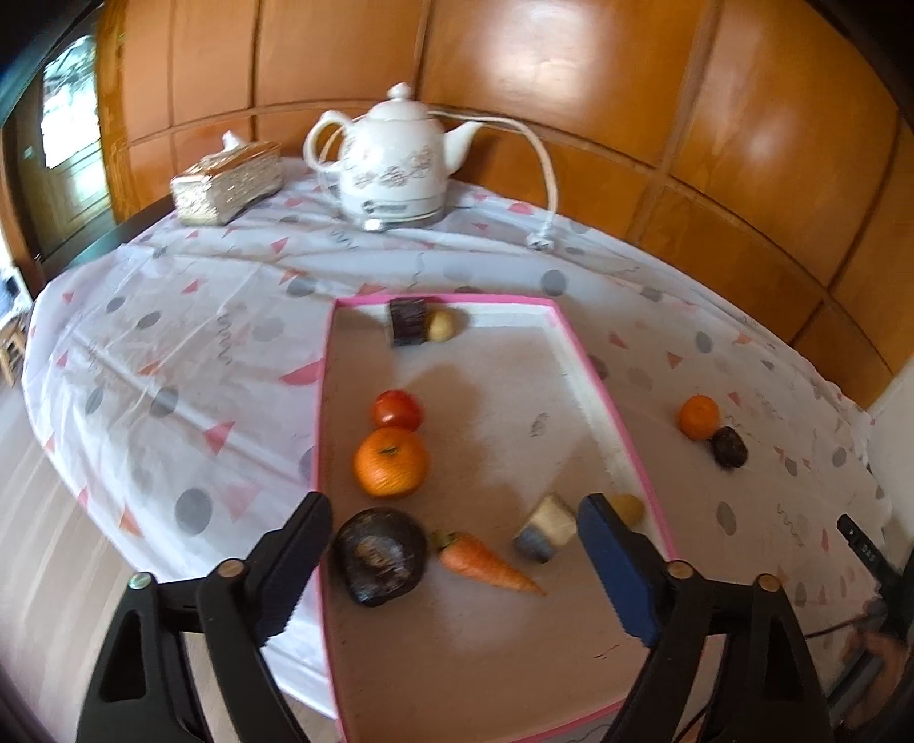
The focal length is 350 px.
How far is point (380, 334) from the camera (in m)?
0.27
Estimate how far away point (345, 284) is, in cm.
31.9
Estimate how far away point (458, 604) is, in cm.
16.0
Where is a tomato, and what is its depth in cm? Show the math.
Pixel: (398, 408)
Endpoints: (372, 407), (422, 411)
Apparent size = √((422 − 372)² + (411 − 407)²) = 50 px
Real size ≈ 3.0 cm
Distance from the camera = focal length × real size / apparent size = 350 × 3.0 / 50 = 21.0 cm
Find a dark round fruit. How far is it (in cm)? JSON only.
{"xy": [728, 447], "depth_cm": 24.5}
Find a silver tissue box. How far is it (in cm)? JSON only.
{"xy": [217, 187], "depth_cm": 35.5}
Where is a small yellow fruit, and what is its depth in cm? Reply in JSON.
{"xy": [629, 506], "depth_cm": 18.4}
